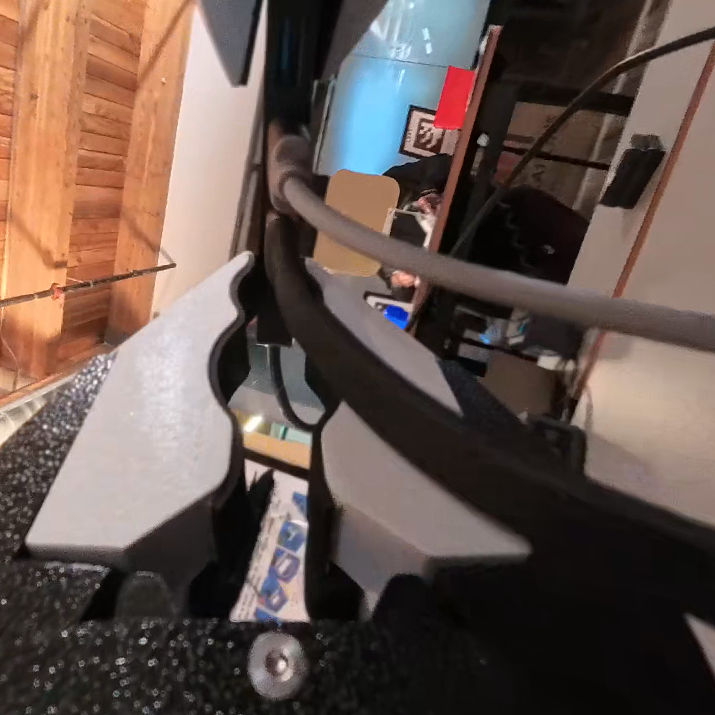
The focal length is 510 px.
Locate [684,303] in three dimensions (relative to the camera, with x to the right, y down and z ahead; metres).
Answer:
(0.206, -0.038, 0.371)

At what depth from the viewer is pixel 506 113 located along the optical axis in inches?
62.87

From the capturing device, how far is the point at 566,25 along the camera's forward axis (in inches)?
136.71

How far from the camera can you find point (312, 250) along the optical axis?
5.774ft

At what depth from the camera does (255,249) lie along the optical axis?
0.408 ft

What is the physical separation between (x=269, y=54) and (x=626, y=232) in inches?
19.08

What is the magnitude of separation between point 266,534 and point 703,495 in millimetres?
380

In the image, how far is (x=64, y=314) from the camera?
3669mm

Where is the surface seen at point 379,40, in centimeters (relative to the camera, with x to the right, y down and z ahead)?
(13.7, -230.3, 358.2)

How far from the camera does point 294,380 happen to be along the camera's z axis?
437.8 cm

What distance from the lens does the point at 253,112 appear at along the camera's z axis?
373.3 cm

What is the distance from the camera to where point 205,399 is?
8.4 cm

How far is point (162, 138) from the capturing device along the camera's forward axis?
149.62 inches

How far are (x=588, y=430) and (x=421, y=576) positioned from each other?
0.446 meters

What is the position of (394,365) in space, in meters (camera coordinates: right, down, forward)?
(0.006, 0.001, 0.097)
